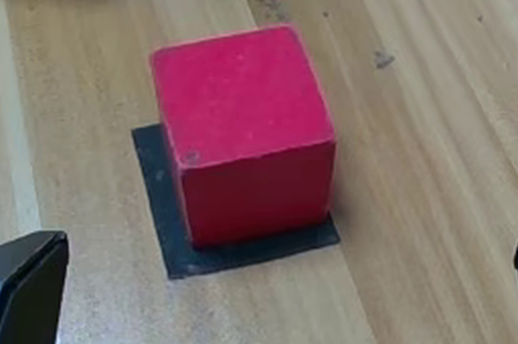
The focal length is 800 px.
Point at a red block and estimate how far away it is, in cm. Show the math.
Location: (243, 108)
Edges: (229, 37), (270, 233)
Apparent size = √((270 − 229)² + (233 − 37)²) = 200 px
Real size ≈ 5.4 cm
Distance = focal length × real size / apparent size = 800 × 5.4 / 200 = 21.6 cm
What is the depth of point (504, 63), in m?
0.253
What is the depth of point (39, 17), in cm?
27.0
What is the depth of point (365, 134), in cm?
24.1
